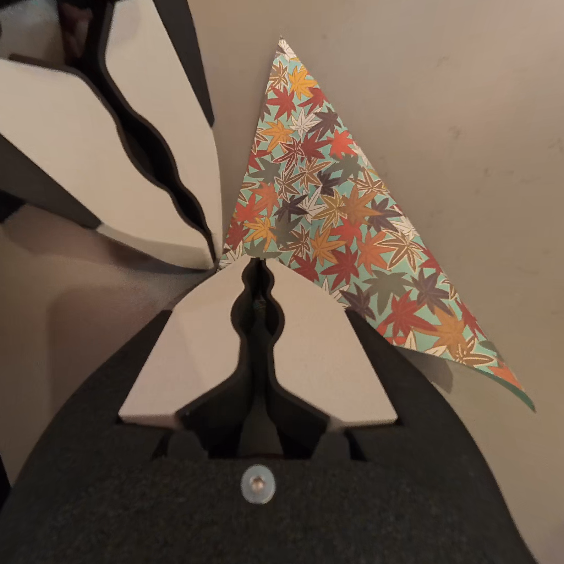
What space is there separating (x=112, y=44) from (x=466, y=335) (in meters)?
0.146

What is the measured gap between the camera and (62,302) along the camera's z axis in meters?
0.135

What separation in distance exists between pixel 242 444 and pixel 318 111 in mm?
170

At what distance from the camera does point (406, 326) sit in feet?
0.360

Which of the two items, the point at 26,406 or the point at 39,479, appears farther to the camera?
the point at 26,406

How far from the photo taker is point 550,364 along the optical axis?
14.9 centimetres

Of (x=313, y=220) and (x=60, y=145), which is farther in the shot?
(x=313, y=220)

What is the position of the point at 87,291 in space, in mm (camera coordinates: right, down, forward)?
(-99, 5, 137)

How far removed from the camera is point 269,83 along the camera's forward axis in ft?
0.529

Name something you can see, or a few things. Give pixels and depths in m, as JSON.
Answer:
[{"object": "paper", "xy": [334, 211], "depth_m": 0.134}]

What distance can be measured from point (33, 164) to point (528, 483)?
224 millimetres

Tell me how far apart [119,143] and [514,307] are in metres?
0.187

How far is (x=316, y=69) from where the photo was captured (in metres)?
0.170

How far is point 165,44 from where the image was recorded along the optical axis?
3.57 inches

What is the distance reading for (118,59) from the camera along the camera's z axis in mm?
81

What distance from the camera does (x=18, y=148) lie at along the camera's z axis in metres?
0.067

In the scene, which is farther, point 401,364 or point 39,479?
point 401,364

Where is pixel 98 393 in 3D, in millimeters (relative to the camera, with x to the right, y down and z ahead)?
(-44, 26, 64)
